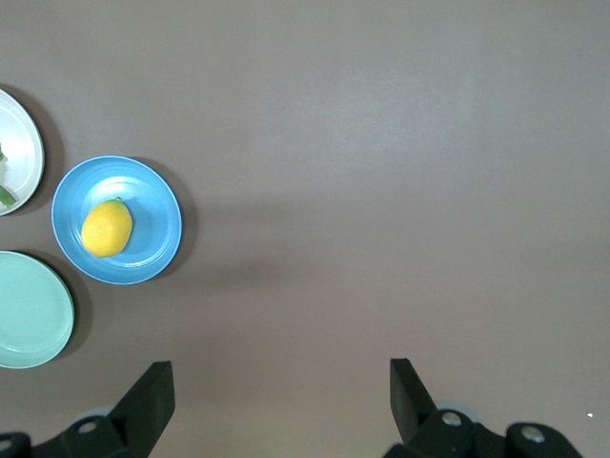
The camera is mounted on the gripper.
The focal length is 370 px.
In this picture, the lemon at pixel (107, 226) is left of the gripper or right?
Left.

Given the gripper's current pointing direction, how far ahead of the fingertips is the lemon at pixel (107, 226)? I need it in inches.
About 14.1 inches.

